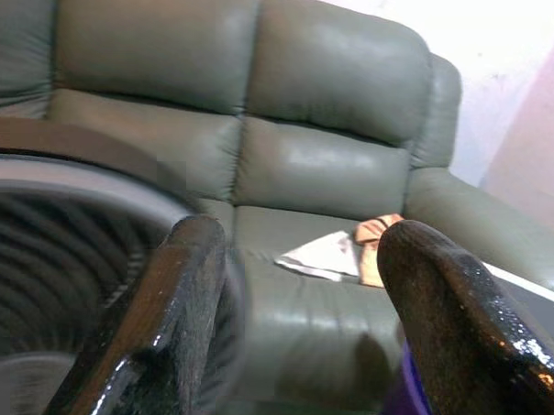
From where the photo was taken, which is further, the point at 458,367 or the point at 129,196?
the point at 129,196

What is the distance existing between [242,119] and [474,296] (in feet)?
3.32

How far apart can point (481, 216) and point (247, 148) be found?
0.62 m

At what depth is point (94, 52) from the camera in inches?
35.77

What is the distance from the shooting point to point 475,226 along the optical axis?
2.952 ft

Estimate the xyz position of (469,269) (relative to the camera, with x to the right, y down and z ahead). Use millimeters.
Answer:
(36, 12, 70)

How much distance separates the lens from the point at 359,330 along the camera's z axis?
26.37 inches

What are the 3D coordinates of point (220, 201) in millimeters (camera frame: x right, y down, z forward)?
(-151, -17, 1002)

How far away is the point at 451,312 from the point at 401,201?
1088mm

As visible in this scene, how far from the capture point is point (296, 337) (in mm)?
648

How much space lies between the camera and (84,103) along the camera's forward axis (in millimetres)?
945

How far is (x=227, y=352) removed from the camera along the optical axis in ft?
0.85

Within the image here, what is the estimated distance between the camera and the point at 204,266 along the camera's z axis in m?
0.07

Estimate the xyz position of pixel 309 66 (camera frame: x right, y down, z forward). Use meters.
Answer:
(0.086, -0.371, 0.974)

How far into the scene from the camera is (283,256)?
82.2 cm

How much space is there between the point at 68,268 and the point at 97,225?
0.03 m

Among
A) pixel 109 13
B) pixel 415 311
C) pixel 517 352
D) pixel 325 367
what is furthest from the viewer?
pixel 109 13

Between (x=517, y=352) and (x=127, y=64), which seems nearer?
(x=517, y=352)

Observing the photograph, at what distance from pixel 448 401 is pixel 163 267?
59 millimetres

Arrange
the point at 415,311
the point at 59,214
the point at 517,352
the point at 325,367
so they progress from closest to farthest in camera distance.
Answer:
the point at 517,352 < the point at 415,311 < the point at 59,214 < the point at 325,367

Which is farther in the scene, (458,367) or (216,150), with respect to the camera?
(216,150)

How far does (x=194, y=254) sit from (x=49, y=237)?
14.6cm

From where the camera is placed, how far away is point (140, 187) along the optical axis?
0.19 meters
